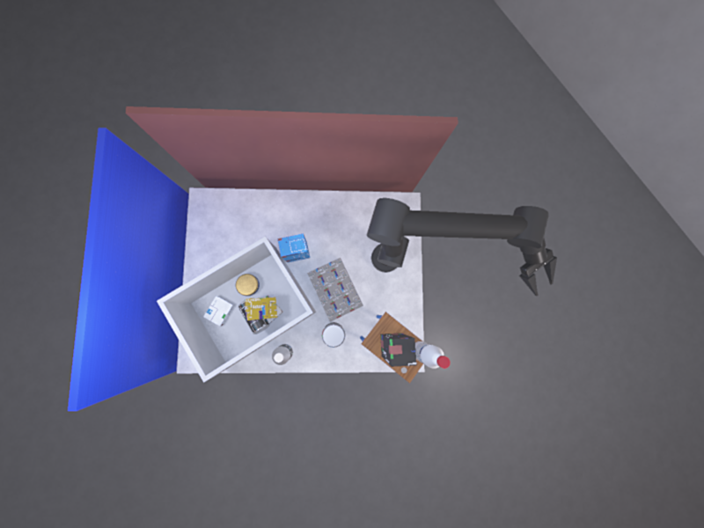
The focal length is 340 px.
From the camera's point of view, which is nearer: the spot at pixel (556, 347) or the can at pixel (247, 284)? the can at pixel (247, 284)
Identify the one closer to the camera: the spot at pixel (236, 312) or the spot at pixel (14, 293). the spot at pixel (236, 312)
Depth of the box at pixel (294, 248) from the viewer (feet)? approximately 3.9 feet
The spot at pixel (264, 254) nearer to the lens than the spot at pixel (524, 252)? no
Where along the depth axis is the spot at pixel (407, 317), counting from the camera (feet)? approximately 4.4 feet
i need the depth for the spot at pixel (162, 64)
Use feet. approximately 7.6 feet
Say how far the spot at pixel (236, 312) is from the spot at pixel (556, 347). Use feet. approximately 6.6 feet
